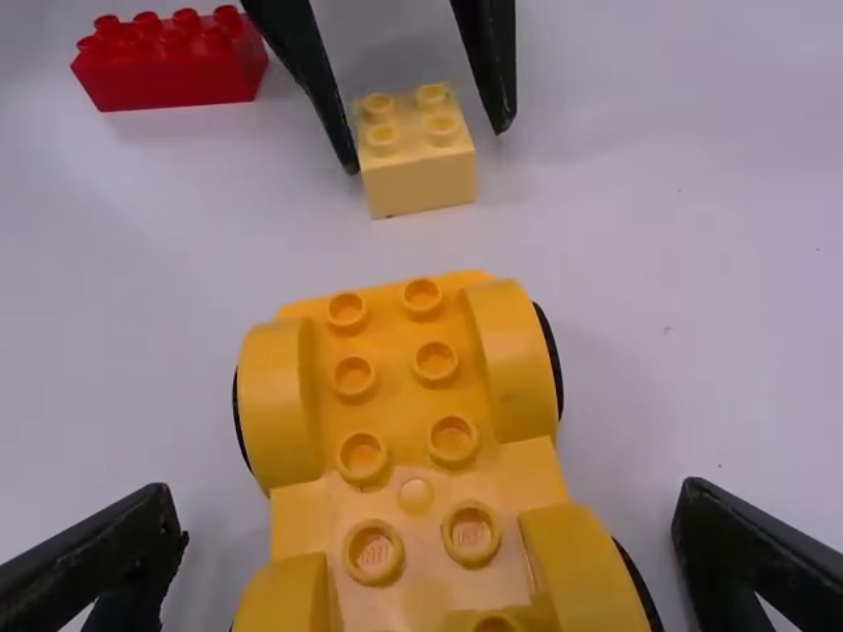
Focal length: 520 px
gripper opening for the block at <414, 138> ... 1.2 inches.
